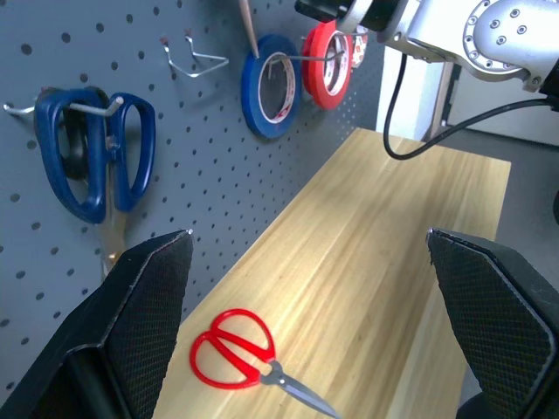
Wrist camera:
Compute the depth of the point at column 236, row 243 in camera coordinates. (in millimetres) 424 millimetres
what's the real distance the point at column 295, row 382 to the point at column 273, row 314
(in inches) 3.0 inches
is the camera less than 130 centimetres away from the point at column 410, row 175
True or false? true
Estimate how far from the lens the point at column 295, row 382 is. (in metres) 0.318 metres
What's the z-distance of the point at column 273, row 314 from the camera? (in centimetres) 37.3 centimetres
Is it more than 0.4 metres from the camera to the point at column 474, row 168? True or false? true
